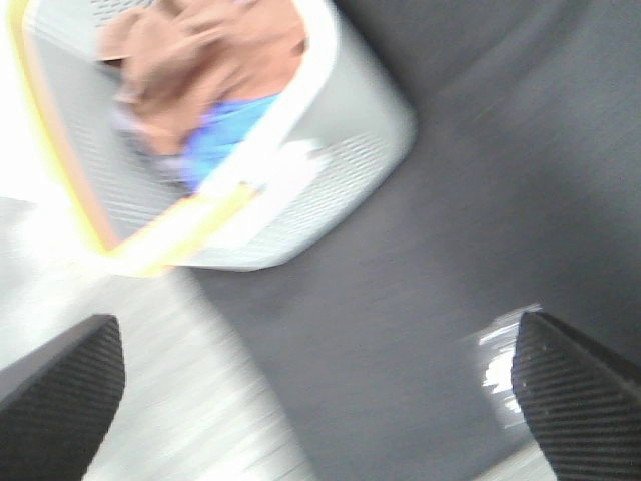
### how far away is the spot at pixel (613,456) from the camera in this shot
around 9 centimeters

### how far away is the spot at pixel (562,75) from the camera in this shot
around 41 centimeters

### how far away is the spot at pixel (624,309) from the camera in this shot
around 38 centimeters

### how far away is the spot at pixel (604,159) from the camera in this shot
around 39 centimeters

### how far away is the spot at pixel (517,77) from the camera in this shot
around 43 centimeters

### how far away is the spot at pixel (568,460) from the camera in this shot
around 10 centimeters

